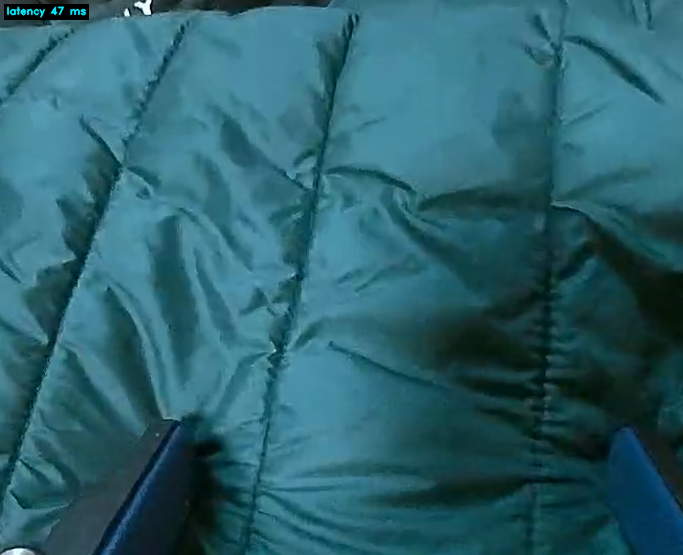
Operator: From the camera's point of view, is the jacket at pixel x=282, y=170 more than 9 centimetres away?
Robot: yes
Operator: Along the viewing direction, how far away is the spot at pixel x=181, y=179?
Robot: Approximately 13.2 centimetres.
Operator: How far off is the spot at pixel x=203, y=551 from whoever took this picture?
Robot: 9.8 centimetres or so.
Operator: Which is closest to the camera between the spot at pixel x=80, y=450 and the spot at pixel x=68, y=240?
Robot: The spot at pixel x=80, y=450 is closer.
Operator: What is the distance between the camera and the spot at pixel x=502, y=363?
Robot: The depth is 10.3 centimetres.
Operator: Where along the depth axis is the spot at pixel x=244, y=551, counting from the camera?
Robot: Somewhere near 9.6 centimetres.
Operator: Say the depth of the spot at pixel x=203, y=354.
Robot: Maybe 11.2 centimetres.
